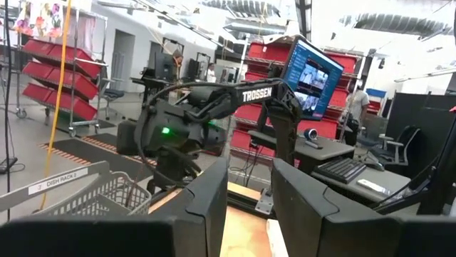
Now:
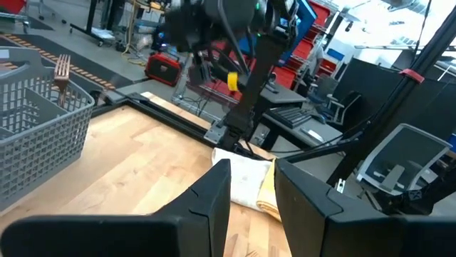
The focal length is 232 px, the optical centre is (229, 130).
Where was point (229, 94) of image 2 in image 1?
[273, 155]
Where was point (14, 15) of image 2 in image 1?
[89, 121]
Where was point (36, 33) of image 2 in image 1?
[104, 131]
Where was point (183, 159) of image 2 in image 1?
[237, 238]
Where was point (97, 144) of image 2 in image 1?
hidden
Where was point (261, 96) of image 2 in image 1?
[305, 155]
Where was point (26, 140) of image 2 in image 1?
hidden
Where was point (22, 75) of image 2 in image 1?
[96, 184]
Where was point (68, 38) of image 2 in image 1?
hidden
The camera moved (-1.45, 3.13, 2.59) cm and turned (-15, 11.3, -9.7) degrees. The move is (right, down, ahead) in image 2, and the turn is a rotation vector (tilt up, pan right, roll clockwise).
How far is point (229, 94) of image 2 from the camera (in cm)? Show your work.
Match in image 1: (273, 155)
Lens distortion: small
With the camera's turn undone = (273, 155) rotated by (15, -11.3, 9.7) degrees = (227, 97)
Parallax in y = 97 - 94 = 3 px, too small to triangulate
Estimated depth ≈ 270.2 cm
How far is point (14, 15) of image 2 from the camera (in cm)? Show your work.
Match in image 1: (89, 121)
Lens distortion: small
With the camera's turn undone = (89, 121) rotated by (15, -11.3, 9.7) degrees = (15, 17)
Parallax in y = 17 - 15 = 2 px, too small to triangulate
Estimated depth ≈ 285.4 cm
